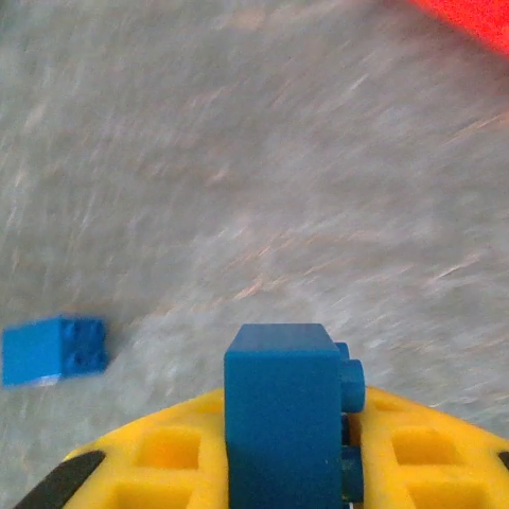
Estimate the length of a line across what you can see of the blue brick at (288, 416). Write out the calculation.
Physical size: about 2.0 cm
Edge pixels: (225, 416), (345, 416)
Size in pixels = 345 - 225 = 120 px
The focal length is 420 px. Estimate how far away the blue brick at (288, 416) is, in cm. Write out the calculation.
Depth = focal length * physical size / size in pixels = 420 * 2.0 / 120 = 7.0 cm
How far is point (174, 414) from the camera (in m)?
0.076
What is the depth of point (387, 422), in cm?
7.2
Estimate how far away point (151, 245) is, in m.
0.242
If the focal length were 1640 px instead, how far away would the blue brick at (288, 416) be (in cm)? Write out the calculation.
Depth = focal length * physical size / size in pixels = 1640 * 2.0 / 120 = 27.3 cm
